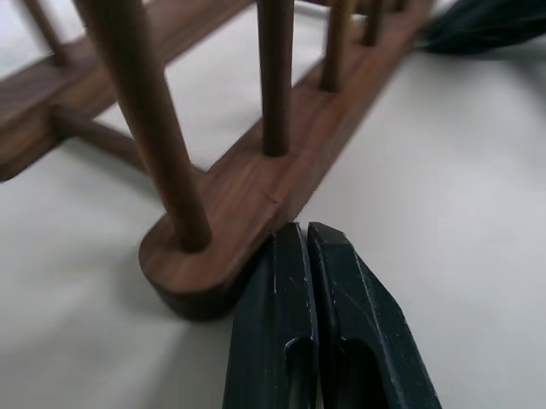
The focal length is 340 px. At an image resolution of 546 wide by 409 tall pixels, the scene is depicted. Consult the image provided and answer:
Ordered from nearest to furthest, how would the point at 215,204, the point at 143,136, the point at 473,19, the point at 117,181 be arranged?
1. the point at 143,136
2. the point at 215,204
3. the point at 117,181
4. the point at 473,19

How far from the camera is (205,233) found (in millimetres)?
79

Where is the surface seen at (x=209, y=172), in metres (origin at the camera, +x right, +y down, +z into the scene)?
(-0.019, -0.010, 0.102)

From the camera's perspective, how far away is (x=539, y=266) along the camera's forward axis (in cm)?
9.7

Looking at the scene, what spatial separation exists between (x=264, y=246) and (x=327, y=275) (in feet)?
0.072

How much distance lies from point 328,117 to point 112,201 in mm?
79

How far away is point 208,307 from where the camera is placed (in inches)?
3.21

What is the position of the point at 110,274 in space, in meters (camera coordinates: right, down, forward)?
(-0.046, 0.020, 0.095)

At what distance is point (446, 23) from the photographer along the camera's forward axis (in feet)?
0.556

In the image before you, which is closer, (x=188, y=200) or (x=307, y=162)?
(x=188, y=200)

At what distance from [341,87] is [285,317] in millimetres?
94

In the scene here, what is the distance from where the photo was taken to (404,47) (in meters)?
0.157

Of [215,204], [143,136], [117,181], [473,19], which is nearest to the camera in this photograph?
[143,136]

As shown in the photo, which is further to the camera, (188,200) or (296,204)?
(296,204)

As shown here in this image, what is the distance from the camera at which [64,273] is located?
9.5 centimetres

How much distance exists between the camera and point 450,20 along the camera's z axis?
16.8 cm

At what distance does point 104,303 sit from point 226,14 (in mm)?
177

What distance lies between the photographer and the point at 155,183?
6.8cm

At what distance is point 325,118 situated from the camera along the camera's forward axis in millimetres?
114

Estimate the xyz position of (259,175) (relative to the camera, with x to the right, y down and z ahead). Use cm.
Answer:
(-0.4, -0.9, 9.8)

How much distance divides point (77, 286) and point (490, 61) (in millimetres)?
206

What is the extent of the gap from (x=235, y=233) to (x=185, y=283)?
0.017 metres

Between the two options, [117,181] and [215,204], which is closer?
[215,204]
